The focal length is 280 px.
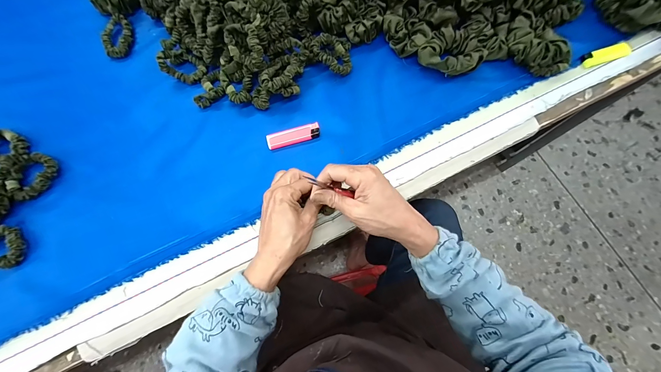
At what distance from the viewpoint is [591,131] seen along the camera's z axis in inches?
54.09

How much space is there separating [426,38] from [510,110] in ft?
0.58

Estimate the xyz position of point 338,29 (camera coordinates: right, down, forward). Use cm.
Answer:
(1.4, -26.4, 47.4)

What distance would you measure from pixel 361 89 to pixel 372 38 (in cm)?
10.1

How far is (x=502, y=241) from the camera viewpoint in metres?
1.16

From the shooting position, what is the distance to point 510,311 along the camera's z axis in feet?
0.98

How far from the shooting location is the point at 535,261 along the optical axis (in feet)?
3.67

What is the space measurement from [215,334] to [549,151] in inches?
61.91

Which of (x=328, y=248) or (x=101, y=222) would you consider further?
(x=328, y=248)

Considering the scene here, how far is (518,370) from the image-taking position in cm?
29.3

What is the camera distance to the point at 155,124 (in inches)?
18.00

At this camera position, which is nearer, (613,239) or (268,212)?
(268,212)

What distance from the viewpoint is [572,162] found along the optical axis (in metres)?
1.31

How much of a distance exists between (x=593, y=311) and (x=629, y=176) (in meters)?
0.67

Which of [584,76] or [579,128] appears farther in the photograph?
[579,128]

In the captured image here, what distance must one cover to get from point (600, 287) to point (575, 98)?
111.2 cm

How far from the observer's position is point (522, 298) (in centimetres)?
31.6

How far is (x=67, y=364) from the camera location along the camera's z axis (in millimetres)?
352

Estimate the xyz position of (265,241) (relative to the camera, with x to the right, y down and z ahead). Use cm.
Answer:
(-7.3, 6.3, 31.6)

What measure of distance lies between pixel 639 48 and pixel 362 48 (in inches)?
18.32

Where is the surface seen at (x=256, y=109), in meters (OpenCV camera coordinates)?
(-0.119, -0.123, 0.453)

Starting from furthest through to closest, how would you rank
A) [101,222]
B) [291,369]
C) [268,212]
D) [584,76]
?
[584,76], [101,222], [268,212], [291,369]

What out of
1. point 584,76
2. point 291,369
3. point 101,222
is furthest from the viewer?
point 584,76
